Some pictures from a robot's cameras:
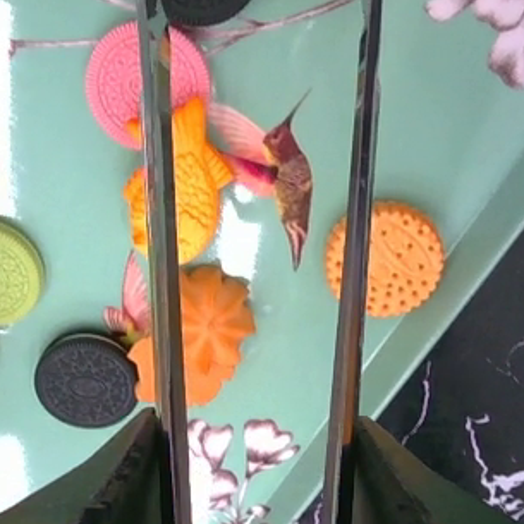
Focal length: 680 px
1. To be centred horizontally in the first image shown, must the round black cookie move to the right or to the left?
right
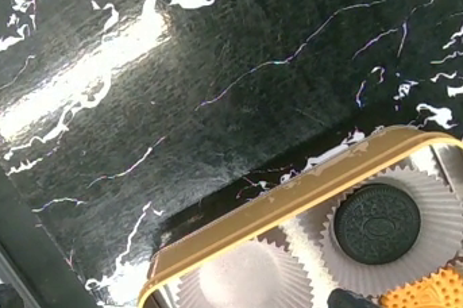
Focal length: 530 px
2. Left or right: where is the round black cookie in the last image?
right
